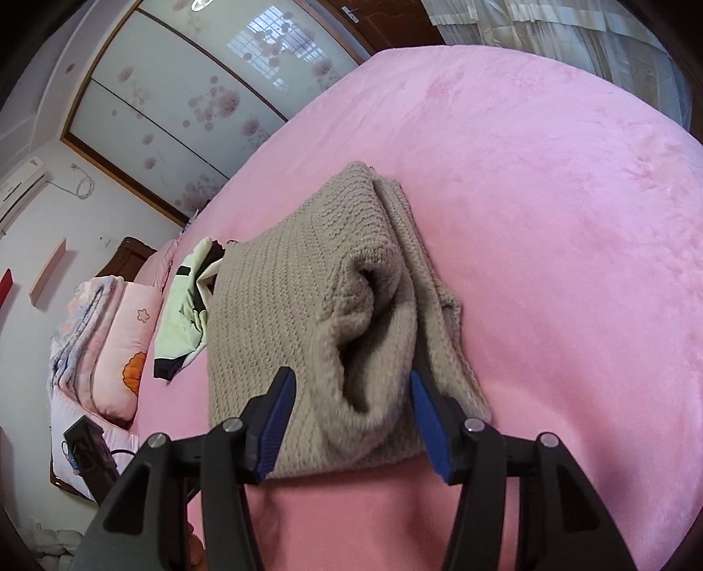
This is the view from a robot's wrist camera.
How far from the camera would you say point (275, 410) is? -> 8.7 centimetres.
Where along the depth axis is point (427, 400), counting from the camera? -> 9.1 centimetres.
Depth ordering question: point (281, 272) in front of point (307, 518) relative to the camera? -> Nope.
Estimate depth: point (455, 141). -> 24.7 centimetres.
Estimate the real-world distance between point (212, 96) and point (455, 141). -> 202.5 centimetres.
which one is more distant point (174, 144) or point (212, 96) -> Point (174, 144).
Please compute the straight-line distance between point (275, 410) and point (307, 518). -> 15.0 centimetres.
